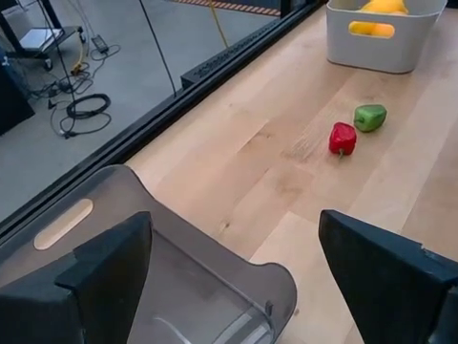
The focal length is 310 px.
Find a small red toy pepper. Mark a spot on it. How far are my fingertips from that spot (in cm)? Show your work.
Where the fingertips would meet: at (234, 229), depth ≈ 11.0 cm
Small red toy pepper: at (342, 139), depth ≈ 33.8 cm
Ahead = object depth - fingertip depth = 33.8 - 11.0 = 22.8 cm
Right of the fingertips ≈ 13.9 cm
Down from the fingertips ≈ -5.8 cm
Total distance = √(ahead² + right² + down²) = √(22.8² + 13.9² + (-5.8)²) = 27.3 cm
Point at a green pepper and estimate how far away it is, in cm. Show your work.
Pixel: (369, 114)
Edge pixels: (370, 104), (370, 131)
Size in the image = 131 - 104 = 27 px
Actual size ≈ 3.1 cm
Distance from the camera = focal length × actual size / size in the image = 310 × 3.1 / 27 = 35.6 cm
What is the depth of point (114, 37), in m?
3.015
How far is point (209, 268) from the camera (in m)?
0.277
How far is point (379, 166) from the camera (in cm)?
33.1
